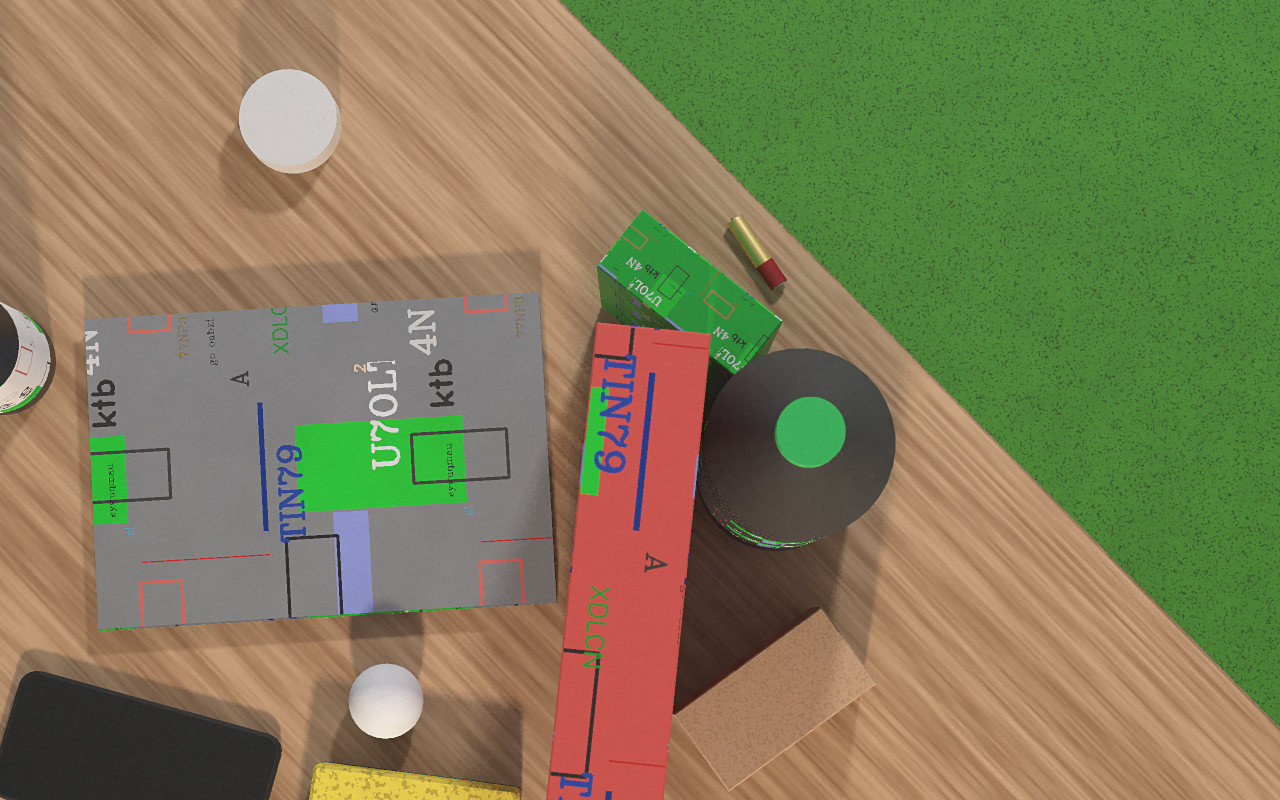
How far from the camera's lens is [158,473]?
1.493 m

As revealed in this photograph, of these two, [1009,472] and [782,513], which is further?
[1009,472]

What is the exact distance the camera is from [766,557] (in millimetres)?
1503

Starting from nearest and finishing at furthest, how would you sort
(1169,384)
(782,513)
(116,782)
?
(782,513), (116,782), (1169,384)

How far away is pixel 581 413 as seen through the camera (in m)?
1.509

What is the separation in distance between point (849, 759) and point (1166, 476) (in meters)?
0.874

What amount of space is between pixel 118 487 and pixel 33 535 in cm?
5.6

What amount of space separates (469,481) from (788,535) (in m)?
0.276

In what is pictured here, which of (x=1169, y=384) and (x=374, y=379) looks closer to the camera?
(x=374, y=379)

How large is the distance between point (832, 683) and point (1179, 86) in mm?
1064

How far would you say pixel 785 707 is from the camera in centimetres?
140.4

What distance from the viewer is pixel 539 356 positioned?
1.499m

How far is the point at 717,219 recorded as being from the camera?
4.978 ft

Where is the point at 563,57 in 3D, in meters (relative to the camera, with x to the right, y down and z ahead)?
(-0.042, -0.189, 1.525)

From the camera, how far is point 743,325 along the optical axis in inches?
52.75

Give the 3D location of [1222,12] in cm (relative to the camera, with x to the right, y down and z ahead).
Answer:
(49.0, -32.6, 232.6)

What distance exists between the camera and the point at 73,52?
1.525 metres
